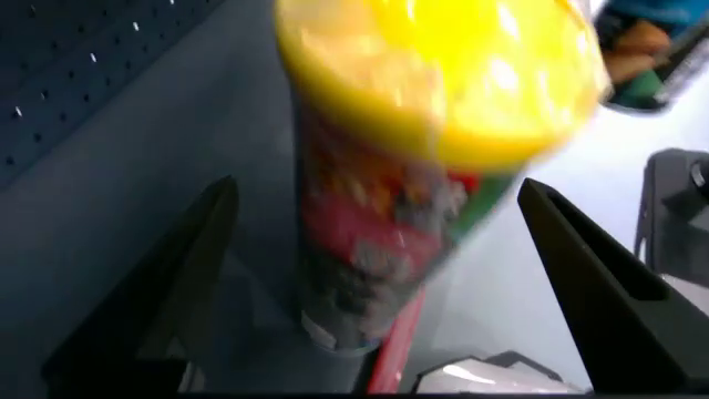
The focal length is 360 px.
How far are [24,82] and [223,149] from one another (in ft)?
0.453

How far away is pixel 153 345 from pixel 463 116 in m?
0.075

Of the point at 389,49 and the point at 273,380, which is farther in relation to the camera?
the point at 273,380

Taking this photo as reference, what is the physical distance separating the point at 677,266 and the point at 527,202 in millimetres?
404

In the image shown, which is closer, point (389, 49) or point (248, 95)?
point (389, 49)

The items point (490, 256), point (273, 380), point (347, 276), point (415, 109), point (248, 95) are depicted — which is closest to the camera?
point (415, 109)

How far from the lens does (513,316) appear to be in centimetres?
119.2

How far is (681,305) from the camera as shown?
0.078 metres

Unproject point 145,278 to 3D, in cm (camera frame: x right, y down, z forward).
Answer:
(-4.7, 1.7, 8.2)

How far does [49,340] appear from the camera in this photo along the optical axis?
0.218m

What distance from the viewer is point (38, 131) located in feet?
0.898

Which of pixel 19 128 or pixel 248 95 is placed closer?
pixel 19 128

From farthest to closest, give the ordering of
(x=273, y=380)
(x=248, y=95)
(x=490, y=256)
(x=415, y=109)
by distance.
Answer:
1. (x=490, y=256)
2. (x=248, y=95)
3. (x=273, y=380)
4. (x=415, y=109)

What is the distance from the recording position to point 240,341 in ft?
0.741

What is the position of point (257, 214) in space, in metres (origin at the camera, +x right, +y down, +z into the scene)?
(-0.074, 0.008, 0.275)

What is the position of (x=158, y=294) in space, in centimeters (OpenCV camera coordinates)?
(-4.2, 1.9, 7.8)

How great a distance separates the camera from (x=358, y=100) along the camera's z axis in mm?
69

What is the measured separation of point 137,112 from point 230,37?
13.8 cm

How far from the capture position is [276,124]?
326 mm

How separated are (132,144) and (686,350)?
348mm

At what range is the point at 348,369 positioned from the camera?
8.70 inches

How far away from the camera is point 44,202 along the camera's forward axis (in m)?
0.264

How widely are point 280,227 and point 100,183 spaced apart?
14.4 centimetres
